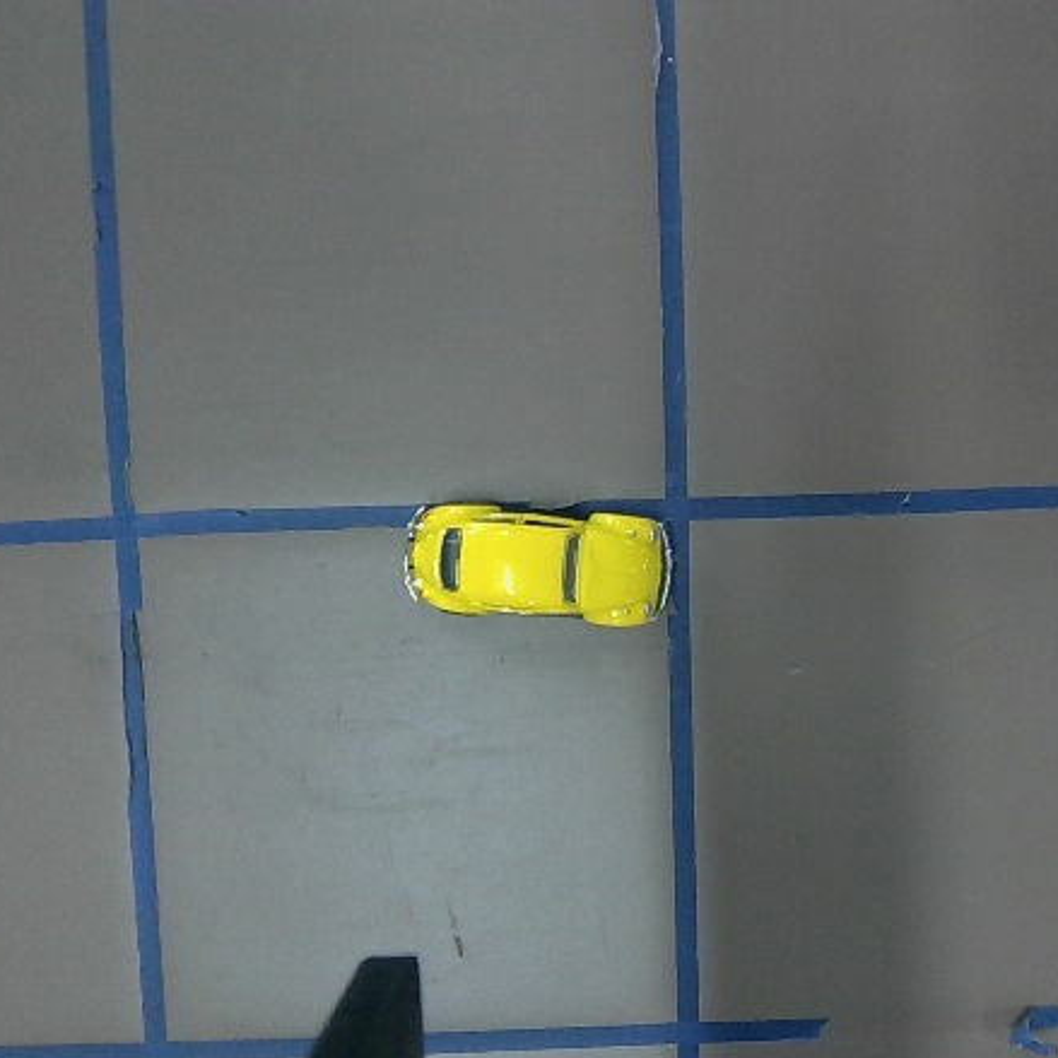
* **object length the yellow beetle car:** 112 mm.
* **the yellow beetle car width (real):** 41 mm.
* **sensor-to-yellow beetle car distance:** 458 mm.
